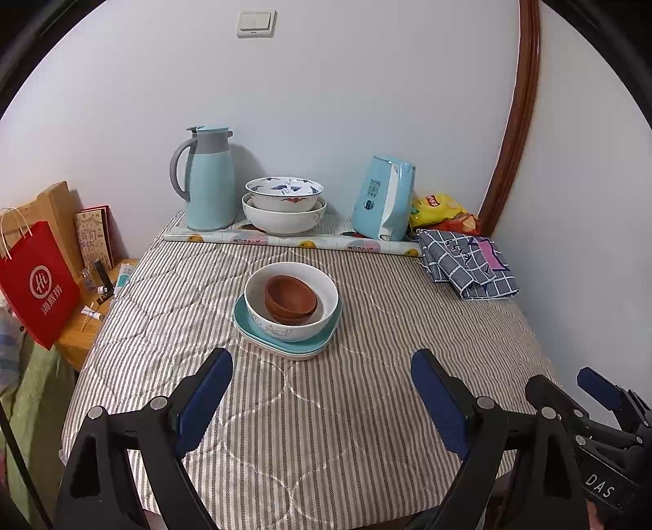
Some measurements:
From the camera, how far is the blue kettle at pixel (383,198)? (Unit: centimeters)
From where the picture was taken, the blue kettle at pixel (383,198) is about 53 centimeters away.
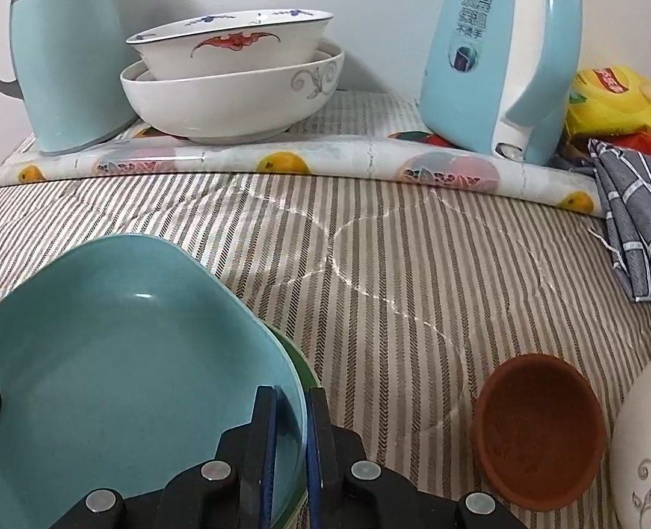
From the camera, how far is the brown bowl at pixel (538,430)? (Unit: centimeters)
From where the picture was taken, the brown bowl at pixel (538,430) is about 14 centimeters away.
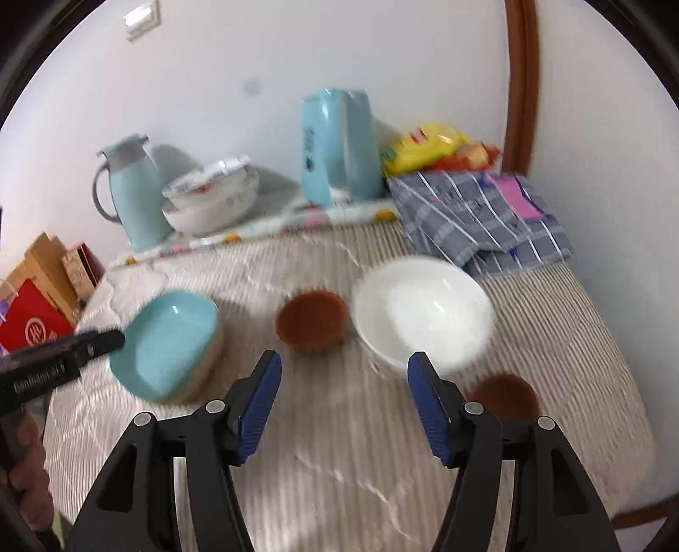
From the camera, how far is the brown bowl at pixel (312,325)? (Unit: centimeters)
From where the picture was taken, the brown bowl at pixel (312,325) is about 27 centimeters away.
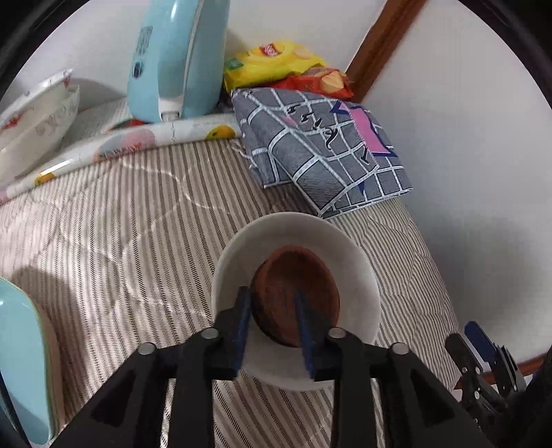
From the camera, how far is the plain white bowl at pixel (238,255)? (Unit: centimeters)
From where the picture was taken, the plain white bowl at pixel (238,255) is about 13 centimeters away.
